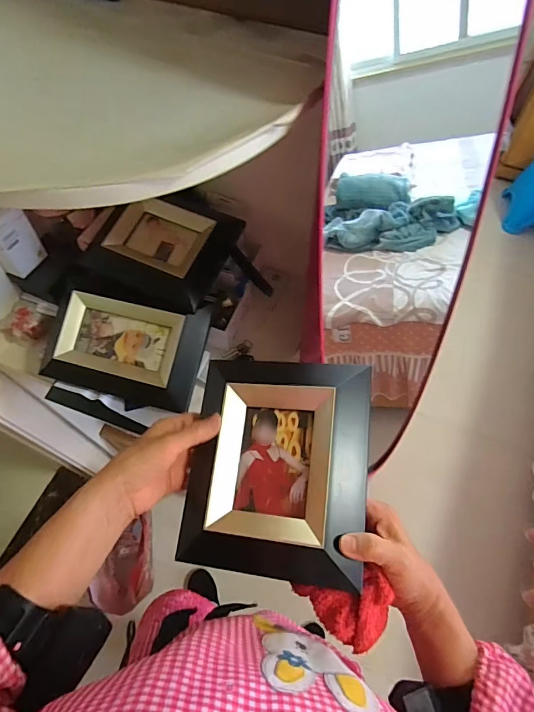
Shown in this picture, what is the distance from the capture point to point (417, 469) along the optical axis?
199.7cm

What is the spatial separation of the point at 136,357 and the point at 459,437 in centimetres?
162.3

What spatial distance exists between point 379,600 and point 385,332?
1105 mm

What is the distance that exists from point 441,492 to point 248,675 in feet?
6.06

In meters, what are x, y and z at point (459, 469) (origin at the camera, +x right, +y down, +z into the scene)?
(0.833, 0.491, 1.821)

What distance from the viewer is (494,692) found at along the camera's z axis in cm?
32.3

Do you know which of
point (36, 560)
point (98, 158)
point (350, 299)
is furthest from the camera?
point (350, 299)

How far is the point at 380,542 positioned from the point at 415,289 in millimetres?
1141

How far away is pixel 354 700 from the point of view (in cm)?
26.5

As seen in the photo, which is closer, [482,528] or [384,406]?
[384,406]

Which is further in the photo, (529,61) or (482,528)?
(529,61)

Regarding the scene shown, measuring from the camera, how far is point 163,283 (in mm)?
627

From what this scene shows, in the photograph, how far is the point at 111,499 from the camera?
36.1 centimetres

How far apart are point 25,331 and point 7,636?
0.54 meters

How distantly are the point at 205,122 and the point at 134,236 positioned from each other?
323 millimetres

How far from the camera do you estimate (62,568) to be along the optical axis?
329 millimetres

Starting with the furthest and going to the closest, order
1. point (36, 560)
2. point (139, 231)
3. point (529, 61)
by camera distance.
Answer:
point (529, 61), point (139, 231), point (36, 560)

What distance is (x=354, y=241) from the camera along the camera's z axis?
164.9 centimetres

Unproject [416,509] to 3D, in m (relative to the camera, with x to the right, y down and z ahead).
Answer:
(0.695, 0.711, 1.957)

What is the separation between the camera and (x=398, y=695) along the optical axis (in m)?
0.34

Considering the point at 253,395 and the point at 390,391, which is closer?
the point at 253,395

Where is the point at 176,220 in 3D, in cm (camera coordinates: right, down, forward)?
(-14.4, -21.6, 67.5)

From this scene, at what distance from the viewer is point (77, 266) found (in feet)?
2.25
